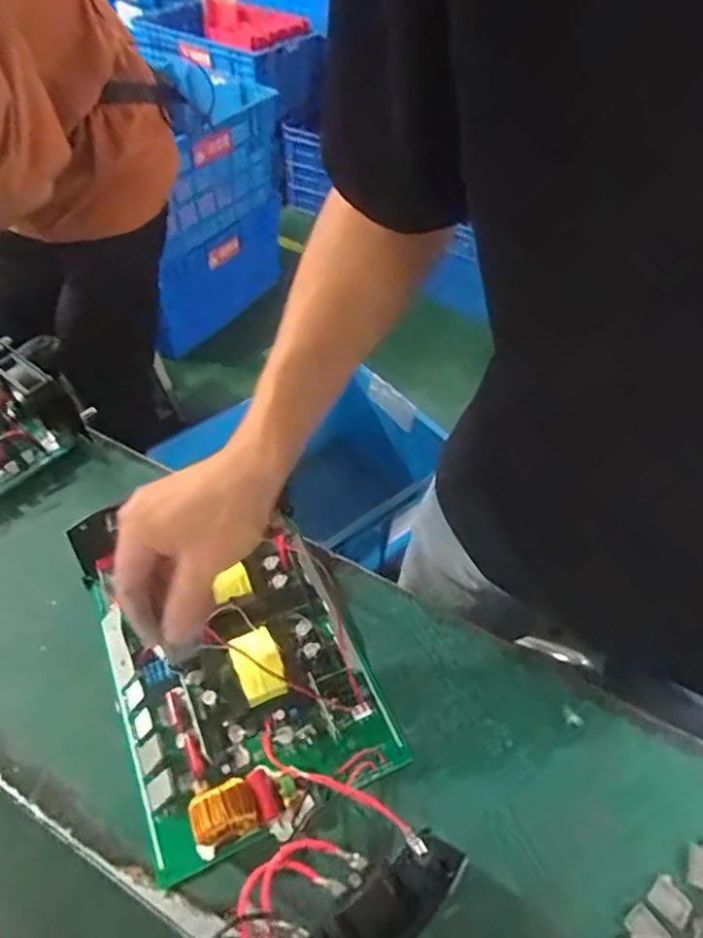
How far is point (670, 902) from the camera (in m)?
0.39
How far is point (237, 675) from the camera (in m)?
0.44
